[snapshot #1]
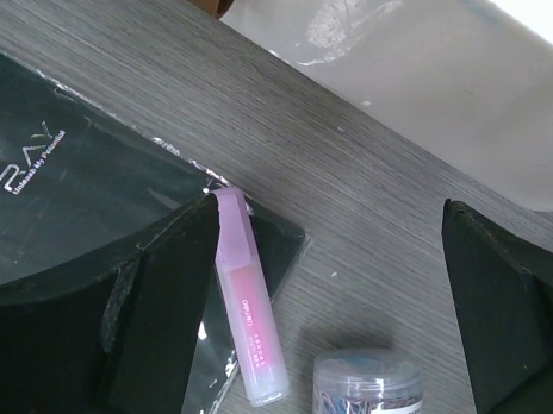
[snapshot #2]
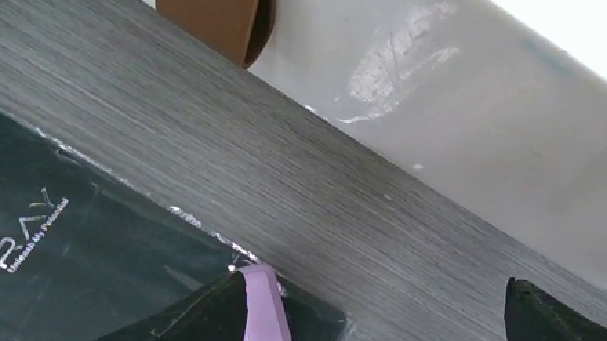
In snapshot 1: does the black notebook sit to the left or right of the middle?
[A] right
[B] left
B
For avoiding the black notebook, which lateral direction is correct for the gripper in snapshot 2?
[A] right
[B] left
A
